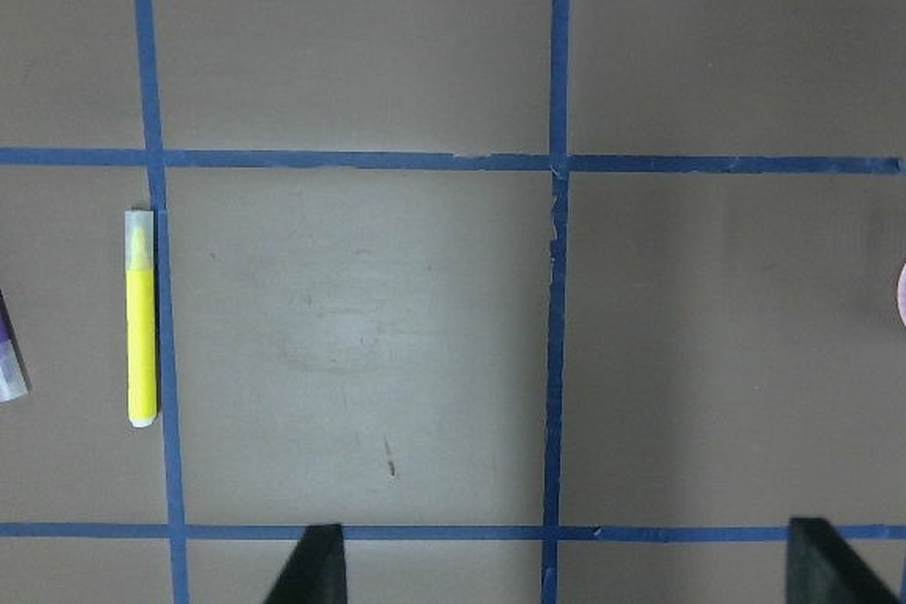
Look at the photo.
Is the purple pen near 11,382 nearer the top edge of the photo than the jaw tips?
yes
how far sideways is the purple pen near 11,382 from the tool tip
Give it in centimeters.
31.8 centimeters left
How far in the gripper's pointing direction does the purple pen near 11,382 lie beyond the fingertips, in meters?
0.279 meters
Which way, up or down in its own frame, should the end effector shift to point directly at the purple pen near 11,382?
down
